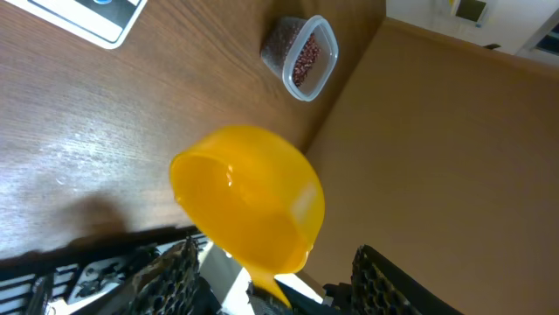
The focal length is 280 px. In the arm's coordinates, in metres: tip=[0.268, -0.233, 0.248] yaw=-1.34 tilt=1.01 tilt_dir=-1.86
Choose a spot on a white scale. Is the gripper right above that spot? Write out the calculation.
White scale: pixel (100, 20)
Where the gripper would land: left of the image
Offset right in the image ≈ 0.077 m
Offset up in the image ≈ -0.018 m
Image right, in the arm's axes = (cos(yaw), sin(yaw)) = (cos(-1.34), sin(-1.34)) = (0.229, -0.973)
Image up, in the arm's axes = (-sin(yaw), cos(yaw)) = (0.973, 0.229)
Move = offset right * image right + offset up * image up = 0.077 * (0.229, -0.973) + (-0.018) * (0.973, 0.229) = (0.000, -0.079) m
Goal = tip + move = (0.268, -0.233) + (0.000, -0.079) = (0.268, -0.312) m
Length of the move = sqrt(0.000^2 + (-0.079)^2) = 0.079 m
Lined up (within 0.02 m)? 0.079 >= 0.02, so no
